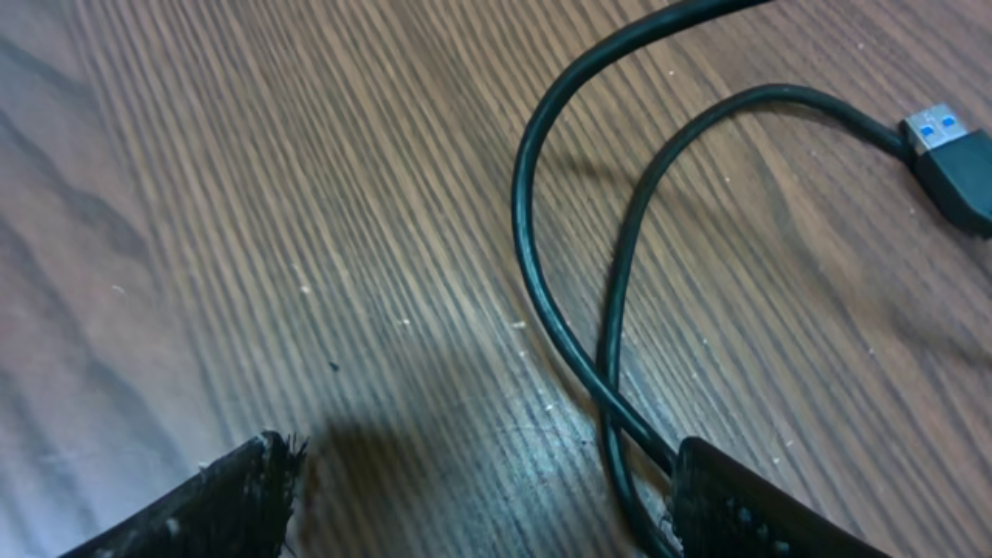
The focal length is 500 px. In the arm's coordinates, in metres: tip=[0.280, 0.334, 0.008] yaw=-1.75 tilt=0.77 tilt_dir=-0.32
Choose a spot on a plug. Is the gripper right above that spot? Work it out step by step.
Plug: at (952, 168)
Going straight down, the gripper lands at: (480, 459)
Gap right in the image ≈ 0.131 m
Gap up in the image ≈ 0.078 m
Image right, in the arm's axes = (cos(yaw), sin(yaw)) = (cos(-1.75), sin(-1.75)) = (-0.178, -0.984)
Image up, in the arm's axes = (-sin(yaw), cos(yaw)) = (0.984, -0.178)
Move = gap right × image right + gap up × image up = 0.131 × (-0.178, -0.984) + 0.078 × (0.984, -0.178) = (0.053, -0.143) m
Target = tip + move = (0.280, 0.334) + (0.053, -0.143) = (0.333, 0.191) m
Length of the move = √(0.053² + (-0.143)²) = 0.153 m
Lined up (within 0.02 m)? 0.153 ≥ 0.02, so no
